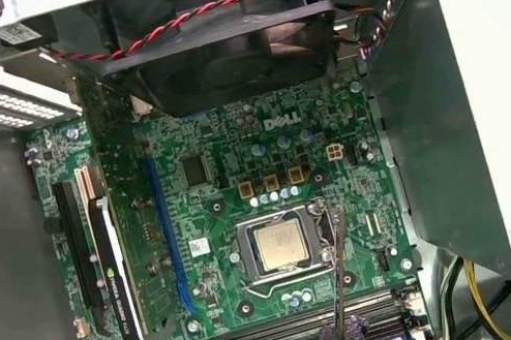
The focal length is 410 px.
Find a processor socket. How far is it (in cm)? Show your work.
Position in the image: (282, 243)
Edge pixels: (277, 212), (296, 274)
Size in pixels = √((296 − 277)² + (274 − 212)²) = 65 px
Real size ≈ 4.6 cm
Distance from the camera = focal length × real size ÷ size in pixels = 410 × 4.6 ÷ 65 = 29.0 cm
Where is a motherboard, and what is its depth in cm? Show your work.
Position in the image: (193, 225)
Edge pixels: (58, 258), (396, 200)
Size in pixels = √((396 − 58)² + (258 − 200)²) = 343 px
Real size ≈ 24.4 cm
Distance from the camera = focal length × real size ÷ size in pixels = 410 × 24.4 ÷ 343 = 29.2 cm
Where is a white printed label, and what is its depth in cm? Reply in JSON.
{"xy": [17, 34], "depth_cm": 14.6}
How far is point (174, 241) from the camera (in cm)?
28.5
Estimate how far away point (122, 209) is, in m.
0.228
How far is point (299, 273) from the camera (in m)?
0.288
